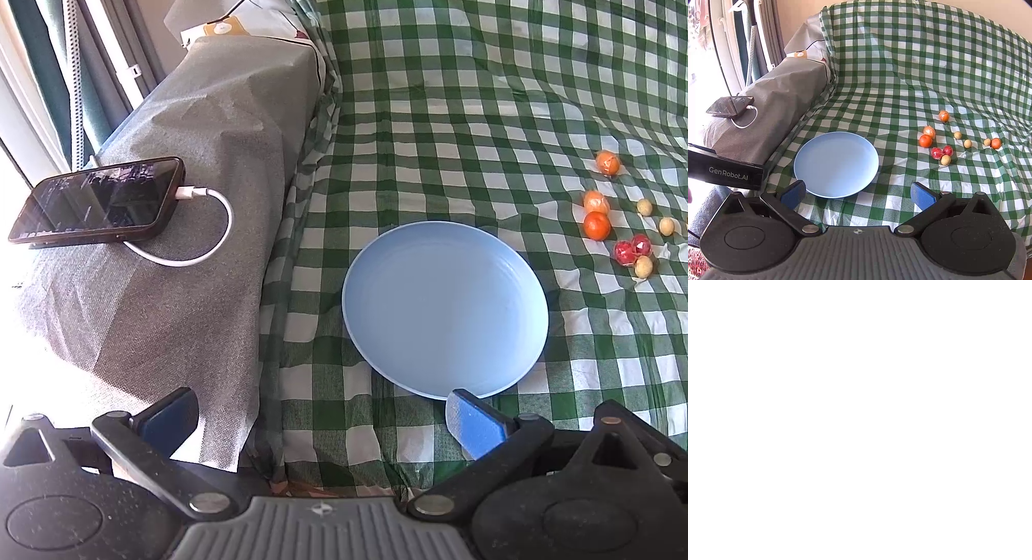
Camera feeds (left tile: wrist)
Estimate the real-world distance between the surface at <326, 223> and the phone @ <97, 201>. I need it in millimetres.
Best guess: 258 mm.
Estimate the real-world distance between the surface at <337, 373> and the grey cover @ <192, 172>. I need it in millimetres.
Best guess: 210 mm.
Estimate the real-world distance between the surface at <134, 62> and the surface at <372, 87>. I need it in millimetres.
Best guess: 502 mm.
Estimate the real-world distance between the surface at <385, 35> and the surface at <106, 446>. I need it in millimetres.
Best guess: 676 mm.
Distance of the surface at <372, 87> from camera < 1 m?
Yep.
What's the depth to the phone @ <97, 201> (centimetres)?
Around 24.2 cm.
